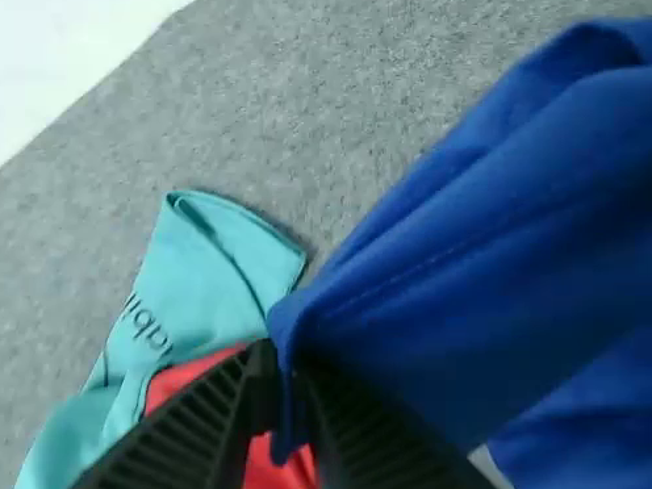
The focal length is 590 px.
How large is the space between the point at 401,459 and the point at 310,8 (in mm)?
367

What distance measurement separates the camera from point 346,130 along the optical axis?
36.2 centimetres

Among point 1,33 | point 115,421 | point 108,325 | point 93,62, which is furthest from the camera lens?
point 93,62

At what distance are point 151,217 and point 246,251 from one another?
0.097 metres

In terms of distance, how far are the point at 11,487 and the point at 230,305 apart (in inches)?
8.40

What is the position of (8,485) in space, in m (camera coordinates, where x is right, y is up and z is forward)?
(-0.220, -0.167, 0.407)

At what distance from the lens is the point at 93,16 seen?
45.3 centimetres

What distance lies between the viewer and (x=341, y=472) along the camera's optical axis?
9.1cm

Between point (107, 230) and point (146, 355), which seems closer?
point (146, 355)

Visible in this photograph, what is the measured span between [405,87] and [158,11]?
22.8cm

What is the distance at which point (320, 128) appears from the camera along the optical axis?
1.218 feet

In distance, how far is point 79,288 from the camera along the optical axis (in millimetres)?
430

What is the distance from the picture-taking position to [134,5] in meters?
0.456

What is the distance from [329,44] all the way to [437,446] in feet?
1.097

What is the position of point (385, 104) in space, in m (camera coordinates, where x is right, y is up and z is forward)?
(0.035, 0.083, 0.354)

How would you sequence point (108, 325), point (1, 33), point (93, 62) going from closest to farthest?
point (108, 325), point (1, 33), point (93, 62)

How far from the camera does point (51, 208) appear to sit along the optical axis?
0.471 meters

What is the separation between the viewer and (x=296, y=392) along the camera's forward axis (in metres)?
0.123

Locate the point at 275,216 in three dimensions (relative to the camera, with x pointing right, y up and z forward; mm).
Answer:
(-31, 18, 368)

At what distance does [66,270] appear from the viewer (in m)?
0.443

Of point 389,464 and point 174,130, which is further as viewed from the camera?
point 174,130

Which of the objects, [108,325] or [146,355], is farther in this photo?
[108,325]

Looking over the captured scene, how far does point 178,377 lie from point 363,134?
0.174m
